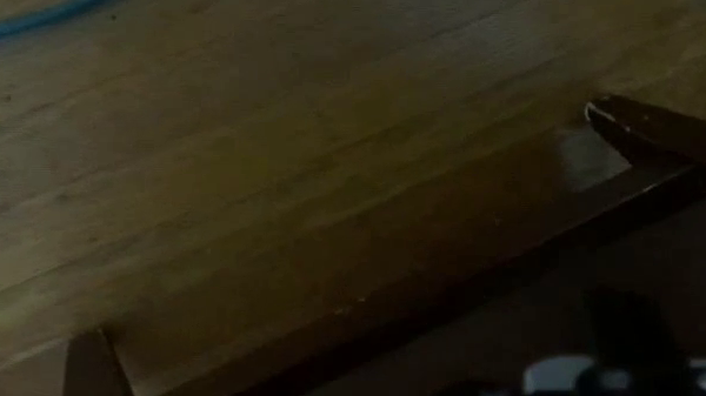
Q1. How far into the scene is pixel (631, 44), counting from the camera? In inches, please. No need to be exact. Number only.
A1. 27

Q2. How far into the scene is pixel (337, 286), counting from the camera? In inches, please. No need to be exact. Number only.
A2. 26

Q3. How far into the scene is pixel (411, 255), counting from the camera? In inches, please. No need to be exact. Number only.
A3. 27

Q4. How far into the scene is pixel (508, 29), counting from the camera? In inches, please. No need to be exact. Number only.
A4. 26

